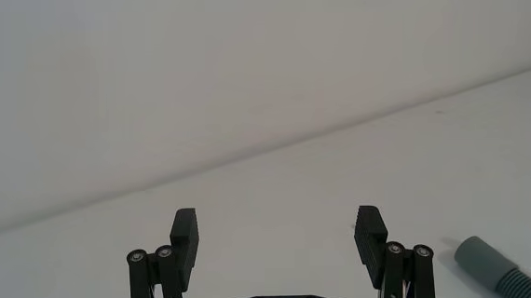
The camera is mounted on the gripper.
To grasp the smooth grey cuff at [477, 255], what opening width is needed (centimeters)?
2.6
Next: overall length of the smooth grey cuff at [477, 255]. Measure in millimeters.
37
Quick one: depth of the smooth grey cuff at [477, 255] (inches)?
11.1
